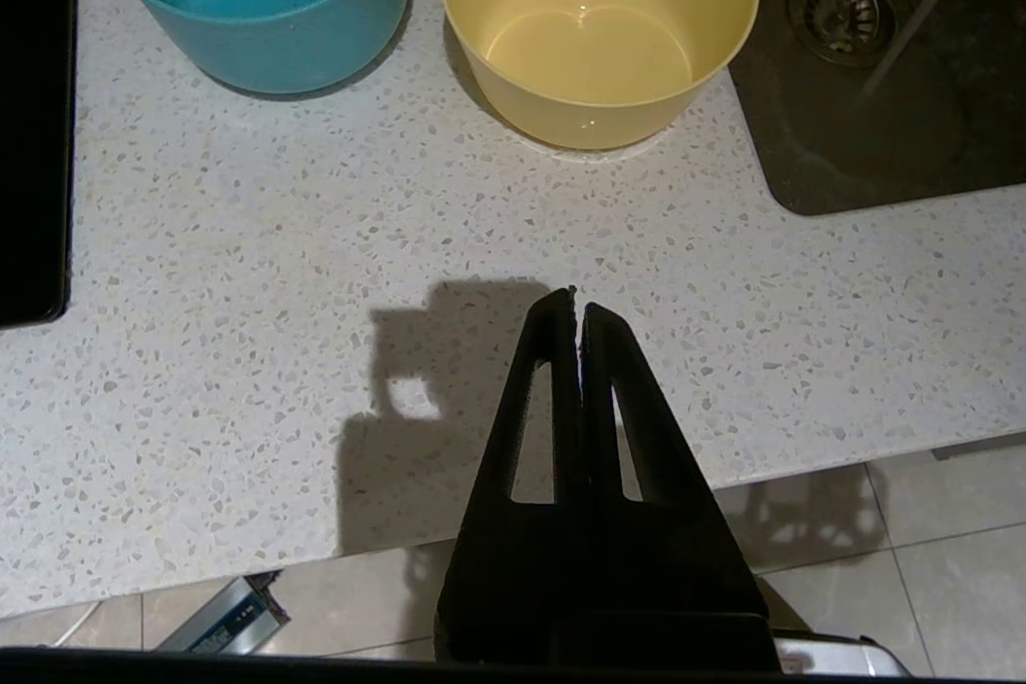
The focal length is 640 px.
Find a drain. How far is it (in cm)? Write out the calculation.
Location: (843, 14)
Edges: (790, 24), (897, 24)
Apparent size = 897 − 790 = 107 px
Real size ≈ 5.2 cm
Distance from the camera = focal length × real size / apparent size = 640 × 5.2 / 107 = 31.1 cm
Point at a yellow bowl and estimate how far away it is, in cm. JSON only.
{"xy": [597, 54], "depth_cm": 29.6}
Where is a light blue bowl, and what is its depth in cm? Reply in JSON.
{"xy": [280, 38], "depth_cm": 24.2}
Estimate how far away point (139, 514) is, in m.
0.231
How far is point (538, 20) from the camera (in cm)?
30.4
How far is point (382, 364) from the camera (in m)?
0.252
